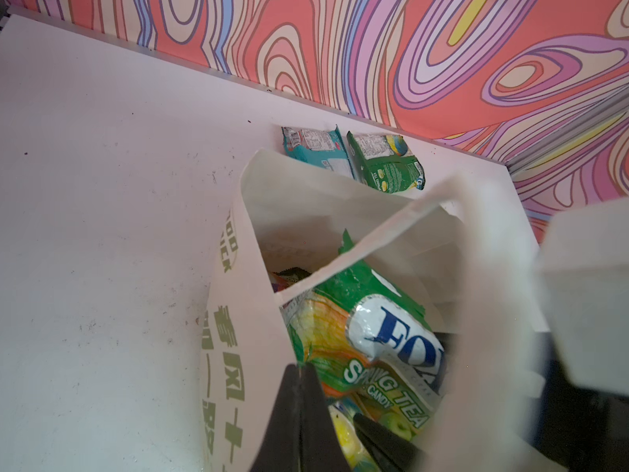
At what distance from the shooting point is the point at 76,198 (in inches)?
12.05

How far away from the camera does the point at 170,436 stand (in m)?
0.268

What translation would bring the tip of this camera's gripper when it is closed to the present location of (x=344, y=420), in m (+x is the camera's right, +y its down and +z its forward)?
(0.024, 0.048, 0.055)

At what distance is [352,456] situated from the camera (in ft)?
0.463

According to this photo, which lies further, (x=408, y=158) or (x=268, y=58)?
(x=408, y=158)

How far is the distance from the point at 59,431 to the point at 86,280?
137mm

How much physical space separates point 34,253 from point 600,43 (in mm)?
982

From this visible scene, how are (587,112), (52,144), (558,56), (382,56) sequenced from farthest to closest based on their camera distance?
(587,112) → (558,56) → (382,56) → (52,144)

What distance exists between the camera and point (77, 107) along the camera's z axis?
34.6 centimetres

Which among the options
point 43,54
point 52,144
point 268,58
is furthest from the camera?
point 268,58

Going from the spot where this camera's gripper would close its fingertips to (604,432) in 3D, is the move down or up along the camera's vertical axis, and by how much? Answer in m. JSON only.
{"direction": "down", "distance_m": 0.030}

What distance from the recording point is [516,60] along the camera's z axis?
0.569 metres

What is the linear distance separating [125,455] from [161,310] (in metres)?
0.132

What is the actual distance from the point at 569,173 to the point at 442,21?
0.545 metres

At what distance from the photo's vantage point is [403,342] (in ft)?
0.519

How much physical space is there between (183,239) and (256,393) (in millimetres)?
292

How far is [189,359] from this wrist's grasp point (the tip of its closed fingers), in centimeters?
26.2

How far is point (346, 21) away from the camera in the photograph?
46.4cm

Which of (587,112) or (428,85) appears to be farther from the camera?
(587,112)

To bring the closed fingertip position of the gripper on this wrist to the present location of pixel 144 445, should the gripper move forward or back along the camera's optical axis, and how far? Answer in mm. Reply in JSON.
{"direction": "forward", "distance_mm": 161}

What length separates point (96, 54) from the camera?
387mm

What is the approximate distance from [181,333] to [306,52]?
50.1 centimetres

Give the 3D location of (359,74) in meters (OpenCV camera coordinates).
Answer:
(0.092, -0.315, 0.555)

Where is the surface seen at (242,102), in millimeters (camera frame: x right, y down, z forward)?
(-135, -232, 477)

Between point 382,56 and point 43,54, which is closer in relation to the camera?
point 43,54

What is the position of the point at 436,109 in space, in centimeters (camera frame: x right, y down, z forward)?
(28.8, -28.4, 65.6)

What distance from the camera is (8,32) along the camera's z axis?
33.9 centimetres
